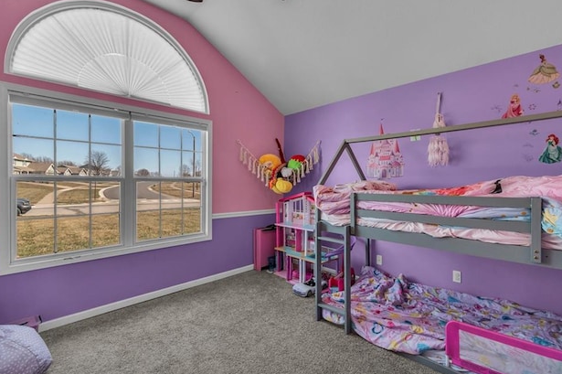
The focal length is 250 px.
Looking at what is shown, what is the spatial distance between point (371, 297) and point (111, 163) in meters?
2.92

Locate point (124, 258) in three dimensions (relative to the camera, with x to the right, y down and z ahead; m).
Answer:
(-1.59, 0.72, 2.61)

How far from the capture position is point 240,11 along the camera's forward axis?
270cm

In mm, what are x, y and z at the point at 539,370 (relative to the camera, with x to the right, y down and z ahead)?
(1404, 998, 1359)

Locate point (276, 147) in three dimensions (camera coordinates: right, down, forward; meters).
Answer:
(-0.07, -0.62, 4.02)

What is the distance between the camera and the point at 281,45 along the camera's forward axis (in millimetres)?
2943

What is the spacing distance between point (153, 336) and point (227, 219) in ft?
5.23

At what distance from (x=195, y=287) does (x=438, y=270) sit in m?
2.68

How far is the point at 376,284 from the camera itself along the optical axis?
8.73ft

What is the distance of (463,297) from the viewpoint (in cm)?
232

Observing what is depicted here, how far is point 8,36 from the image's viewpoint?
6.74 ft

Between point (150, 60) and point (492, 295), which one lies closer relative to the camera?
point (492, 295)

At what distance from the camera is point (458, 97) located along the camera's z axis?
239 centimetres

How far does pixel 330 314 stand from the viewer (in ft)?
7.33

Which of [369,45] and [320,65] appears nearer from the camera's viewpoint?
[369,45]

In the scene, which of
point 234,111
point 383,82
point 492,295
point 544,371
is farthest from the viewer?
point 234,111

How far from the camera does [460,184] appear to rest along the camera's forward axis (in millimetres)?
2392

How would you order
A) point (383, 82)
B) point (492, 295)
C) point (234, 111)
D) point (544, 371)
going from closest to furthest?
point (544, 371) → point (492, 295) → point (383, 82) → point (234, 111)

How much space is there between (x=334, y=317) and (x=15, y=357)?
2.15 meters

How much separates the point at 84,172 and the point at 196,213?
1218 millimetres

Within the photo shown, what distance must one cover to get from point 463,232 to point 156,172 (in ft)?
9.50

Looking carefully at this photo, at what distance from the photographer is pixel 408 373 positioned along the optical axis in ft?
5.37
